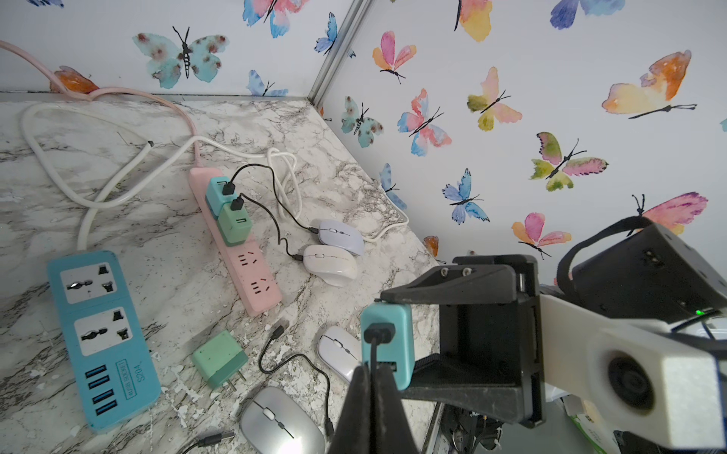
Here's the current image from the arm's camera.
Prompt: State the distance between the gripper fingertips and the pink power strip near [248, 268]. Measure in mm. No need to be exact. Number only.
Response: 312

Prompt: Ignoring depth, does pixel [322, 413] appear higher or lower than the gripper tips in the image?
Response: lower

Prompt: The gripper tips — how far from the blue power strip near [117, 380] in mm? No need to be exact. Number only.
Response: 275

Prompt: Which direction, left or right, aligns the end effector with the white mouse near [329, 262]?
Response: left

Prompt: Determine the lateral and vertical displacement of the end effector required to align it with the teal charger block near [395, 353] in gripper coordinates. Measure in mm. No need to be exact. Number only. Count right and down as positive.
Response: (15, 26)

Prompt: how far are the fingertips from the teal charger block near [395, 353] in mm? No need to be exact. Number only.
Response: 42

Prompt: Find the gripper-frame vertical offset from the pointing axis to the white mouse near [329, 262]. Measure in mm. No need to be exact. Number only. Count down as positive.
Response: 164

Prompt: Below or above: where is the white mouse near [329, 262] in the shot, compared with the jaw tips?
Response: above

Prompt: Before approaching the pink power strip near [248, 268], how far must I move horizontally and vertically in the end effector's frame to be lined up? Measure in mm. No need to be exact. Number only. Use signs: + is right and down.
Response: (-167, 118)

